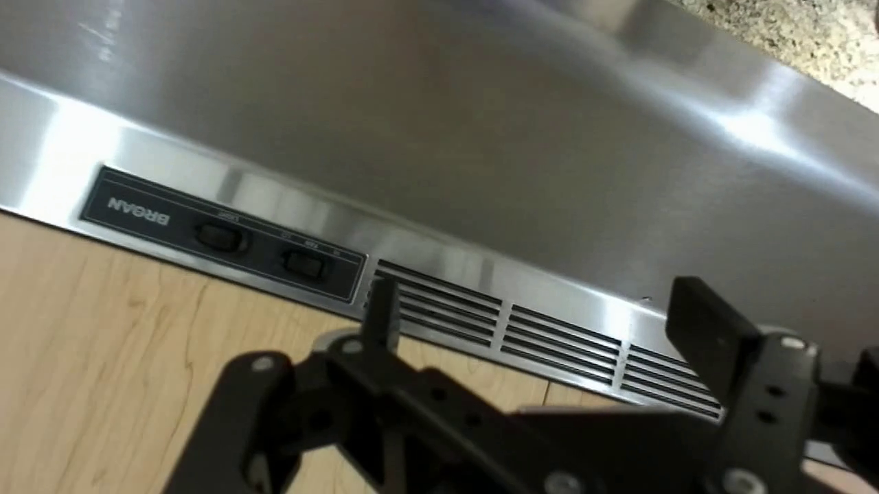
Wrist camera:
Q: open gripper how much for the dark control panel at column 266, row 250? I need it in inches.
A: 1.2 in
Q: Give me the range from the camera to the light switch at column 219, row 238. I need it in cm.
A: 27.6 cm
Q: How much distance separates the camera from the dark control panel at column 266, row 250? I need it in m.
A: 0.284 m
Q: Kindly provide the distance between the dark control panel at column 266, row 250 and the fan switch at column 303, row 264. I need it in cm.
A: 2.2 cm
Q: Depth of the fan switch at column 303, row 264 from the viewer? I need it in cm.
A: 28.5 cm
